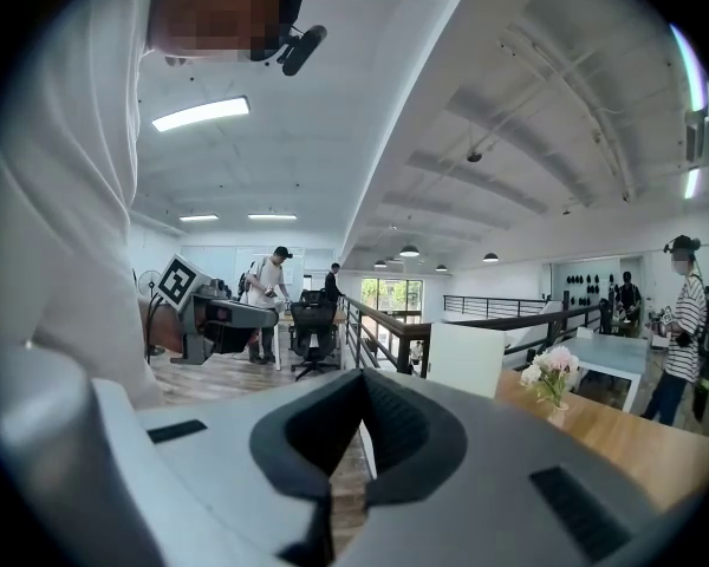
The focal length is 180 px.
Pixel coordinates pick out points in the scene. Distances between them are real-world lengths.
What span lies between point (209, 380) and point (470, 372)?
2.68 m

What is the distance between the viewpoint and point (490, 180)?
3113mm

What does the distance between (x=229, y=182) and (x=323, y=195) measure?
242.6cm

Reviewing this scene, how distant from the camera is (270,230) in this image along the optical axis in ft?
17.77

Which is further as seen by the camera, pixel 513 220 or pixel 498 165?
pixel 513 220

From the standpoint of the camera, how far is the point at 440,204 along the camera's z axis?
4.58 m

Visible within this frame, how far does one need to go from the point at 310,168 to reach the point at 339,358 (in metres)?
3.76

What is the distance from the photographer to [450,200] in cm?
429.1

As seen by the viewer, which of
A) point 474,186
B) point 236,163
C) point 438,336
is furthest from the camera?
point 474,186

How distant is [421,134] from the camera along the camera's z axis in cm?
86.7

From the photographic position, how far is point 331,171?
11.609 feet

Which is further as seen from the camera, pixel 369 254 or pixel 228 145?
pixel 369 254

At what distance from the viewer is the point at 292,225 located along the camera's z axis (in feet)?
18.91

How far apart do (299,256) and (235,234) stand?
2213 millimetres

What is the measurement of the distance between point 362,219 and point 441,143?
2.08m

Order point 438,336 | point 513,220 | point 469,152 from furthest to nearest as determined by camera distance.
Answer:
point 513,220
point 469,152
point 438,336

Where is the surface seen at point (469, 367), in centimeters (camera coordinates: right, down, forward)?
(35.8, 26.7, 46.5)

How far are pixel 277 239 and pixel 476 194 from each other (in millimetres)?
5827

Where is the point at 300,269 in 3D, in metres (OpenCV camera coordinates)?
(-1.642, -0.413, 5.335)

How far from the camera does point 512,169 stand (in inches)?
99.55

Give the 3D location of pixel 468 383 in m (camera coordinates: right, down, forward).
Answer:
(0.359, 0.320, 0.461)

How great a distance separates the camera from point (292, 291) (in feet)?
17.15

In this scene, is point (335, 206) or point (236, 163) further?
point (335, 206)
